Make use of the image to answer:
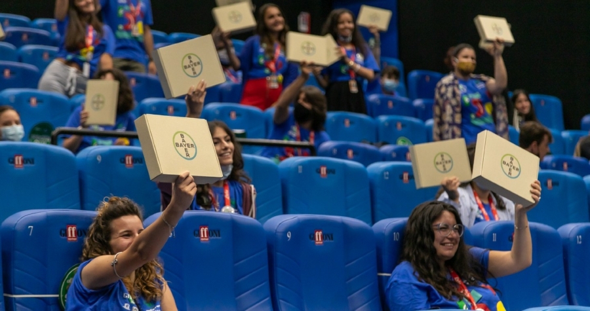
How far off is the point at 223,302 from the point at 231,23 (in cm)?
604

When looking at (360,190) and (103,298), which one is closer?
(103,298)

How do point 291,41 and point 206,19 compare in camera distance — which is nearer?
point 291,41

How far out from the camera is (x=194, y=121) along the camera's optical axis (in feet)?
13.7

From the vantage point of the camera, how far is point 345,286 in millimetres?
5572

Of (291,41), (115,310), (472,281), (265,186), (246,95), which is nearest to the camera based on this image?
(115,310)

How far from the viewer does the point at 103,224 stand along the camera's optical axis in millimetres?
4535

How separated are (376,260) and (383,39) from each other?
1206 centimetres

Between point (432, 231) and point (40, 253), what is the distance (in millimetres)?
1808

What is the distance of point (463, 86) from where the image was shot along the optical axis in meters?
9.34

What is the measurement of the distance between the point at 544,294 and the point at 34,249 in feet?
8.76

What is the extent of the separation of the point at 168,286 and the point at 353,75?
614 cm

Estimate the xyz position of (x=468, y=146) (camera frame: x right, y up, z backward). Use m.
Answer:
(0.86, 0.05, -7.23)

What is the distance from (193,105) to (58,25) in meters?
4.70

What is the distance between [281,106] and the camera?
828 centimetres

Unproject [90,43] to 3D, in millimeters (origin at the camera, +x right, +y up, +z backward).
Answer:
(-1387, 759, -9896)

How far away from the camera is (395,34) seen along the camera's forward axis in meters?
17.3

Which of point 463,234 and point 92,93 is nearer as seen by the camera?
point 463,234

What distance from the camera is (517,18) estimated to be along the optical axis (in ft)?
49.2

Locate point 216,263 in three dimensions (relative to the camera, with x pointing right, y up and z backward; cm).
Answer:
(-27, -38, -509)

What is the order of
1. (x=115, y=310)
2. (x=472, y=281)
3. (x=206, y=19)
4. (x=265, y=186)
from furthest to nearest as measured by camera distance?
(x=206, y=19)
(x=265, y=186)
(x=472, y=281)
(x=115, y=310)

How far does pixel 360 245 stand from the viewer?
5.67 m

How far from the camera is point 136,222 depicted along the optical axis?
15.0ft
